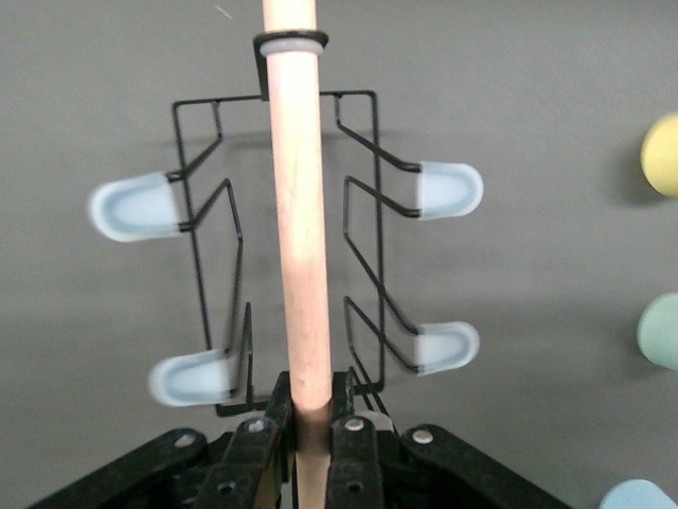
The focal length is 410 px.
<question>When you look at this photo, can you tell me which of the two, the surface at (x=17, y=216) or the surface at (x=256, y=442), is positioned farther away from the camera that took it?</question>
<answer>the surface at (x=17, y=216)</answer>
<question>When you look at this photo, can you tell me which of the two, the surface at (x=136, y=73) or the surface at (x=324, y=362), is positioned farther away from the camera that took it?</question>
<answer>the surface at (x=136, y=73)</answer>
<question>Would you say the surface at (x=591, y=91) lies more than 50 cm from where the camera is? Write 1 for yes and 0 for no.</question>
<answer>0</answer>
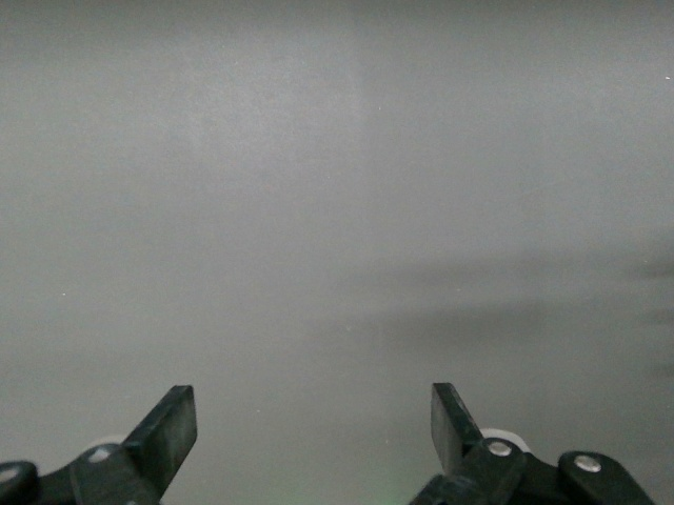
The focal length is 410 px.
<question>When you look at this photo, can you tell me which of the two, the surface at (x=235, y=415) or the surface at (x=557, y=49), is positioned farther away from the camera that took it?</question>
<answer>the surface at (x=235, y=415)</answer>
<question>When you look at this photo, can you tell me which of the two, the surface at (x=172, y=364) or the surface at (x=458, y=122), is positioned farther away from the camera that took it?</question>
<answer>the surface at (x=172, y=364)</answer>
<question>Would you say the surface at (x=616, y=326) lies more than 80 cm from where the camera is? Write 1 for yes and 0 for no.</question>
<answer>0</answer>
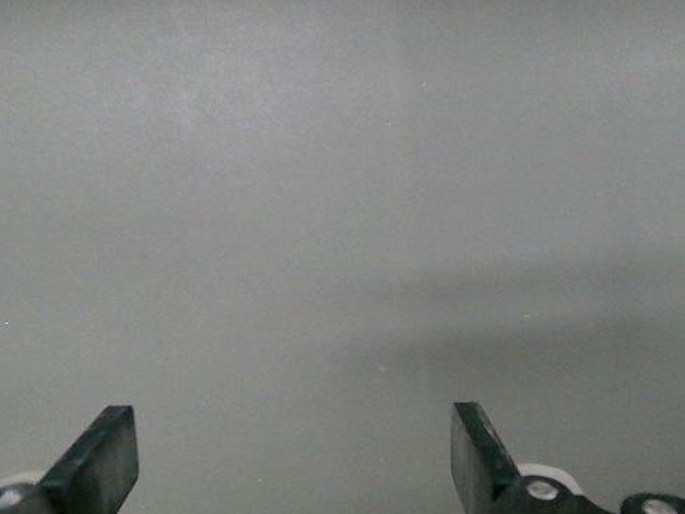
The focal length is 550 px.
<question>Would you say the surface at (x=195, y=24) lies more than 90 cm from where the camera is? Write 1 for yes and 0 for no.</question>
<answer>0</answer>
